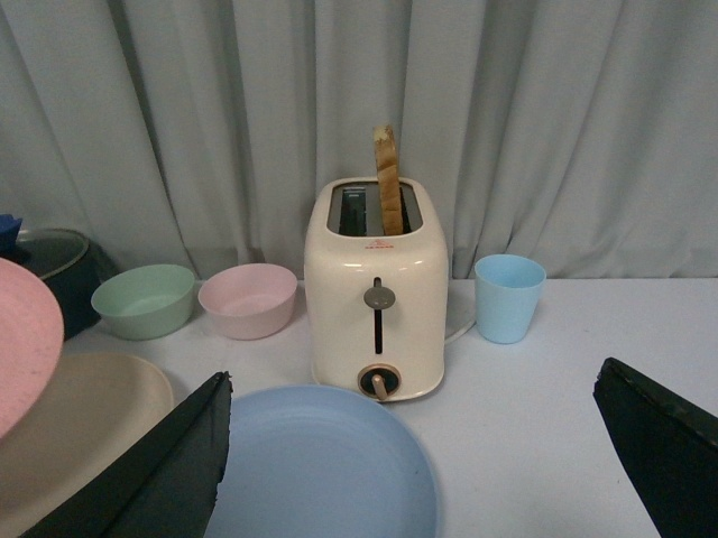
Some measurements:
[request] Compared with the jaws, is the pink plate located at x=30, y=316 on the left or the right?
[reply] Left.
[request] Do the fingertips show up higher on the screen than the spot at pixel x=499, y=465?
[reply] Yes.
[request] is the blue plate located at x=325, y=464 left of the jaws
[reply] Yes.
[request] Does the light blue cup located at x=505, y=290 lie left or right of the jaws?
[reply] It's right for the light blue cup located at x=505, y=290.
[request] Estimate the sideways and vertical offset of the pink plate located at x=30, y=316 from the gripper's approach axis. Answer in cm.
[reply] The in-plane displacement from the gripper axis to the pink plate located at x=30, y=316 amounts to 27 centimeters left and 14 centimeters down.
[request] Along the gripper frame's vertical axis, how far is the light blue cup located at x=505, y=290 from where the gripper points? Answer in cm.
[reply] The gripper's vertical error to the light blue cup located at x=505, y=290, expressed in its own frame, is 18 centimeters down.
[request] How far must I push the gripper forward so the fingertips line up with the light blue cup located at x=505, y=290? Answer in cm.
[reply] 32 centimeters more.
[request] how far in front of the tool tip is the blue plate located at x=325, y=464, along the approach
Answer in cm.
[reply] It's 17 centimeters.
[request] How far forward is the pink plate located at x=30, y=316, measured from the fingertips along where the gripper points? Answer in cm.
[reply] That'd be 21 centimeters.
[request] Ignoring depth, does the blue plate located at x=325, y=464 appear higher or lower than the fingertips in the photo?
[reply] The blue plate located at x=325, y=464 is lower in the photo.
